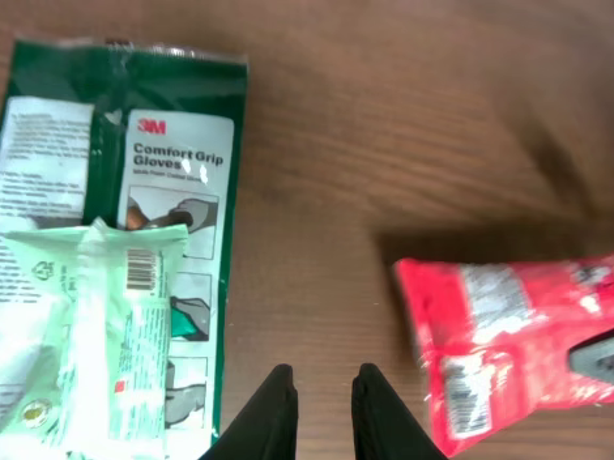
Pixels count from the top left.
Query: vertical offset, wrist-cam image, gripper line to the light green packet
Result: 8.5 cm down in the tool frame.
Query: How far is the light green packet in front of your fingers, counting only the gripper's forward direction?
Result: 6.6 cm in the pointing direction.
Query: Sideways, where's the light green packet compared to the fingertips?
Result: Around 10.6 cm left.
